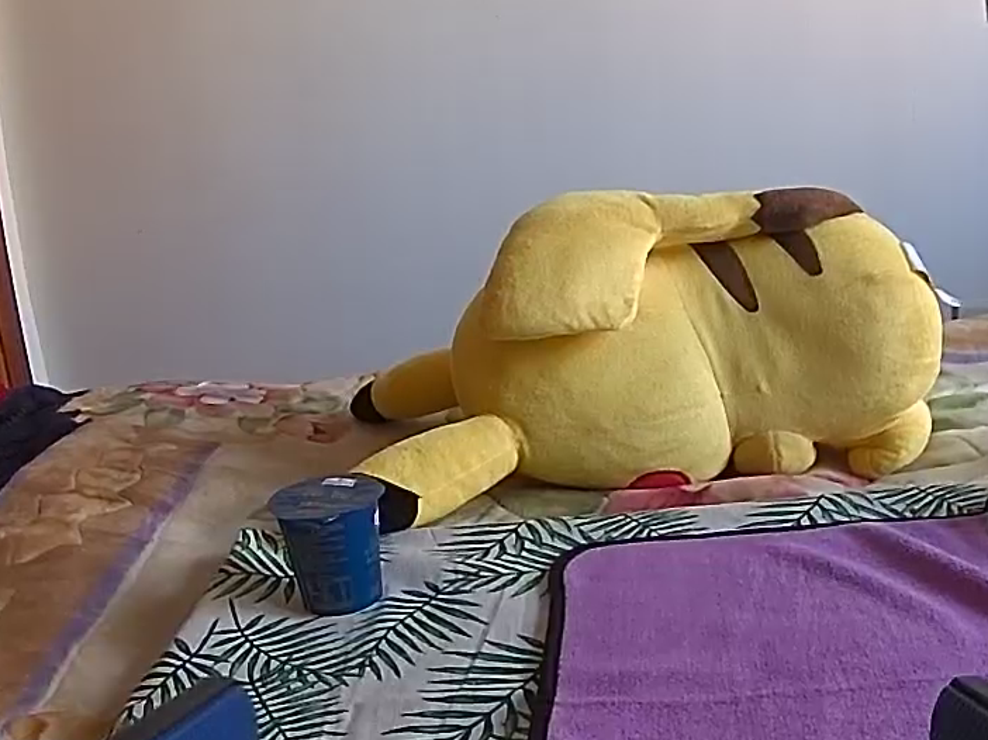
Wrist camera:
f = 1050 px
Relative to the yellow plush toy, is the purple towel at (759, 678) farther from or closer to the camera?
Closer.

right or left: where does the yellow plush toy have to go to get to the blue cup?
Left.

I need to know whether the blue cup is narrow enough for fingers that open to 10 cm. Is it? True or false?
True.

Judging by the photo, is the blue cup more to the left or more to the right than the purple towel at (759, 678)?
Left.

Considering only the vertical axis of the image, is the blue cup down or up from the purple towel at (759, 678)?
Up.

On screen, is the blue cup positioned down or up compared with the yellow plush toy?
Down.

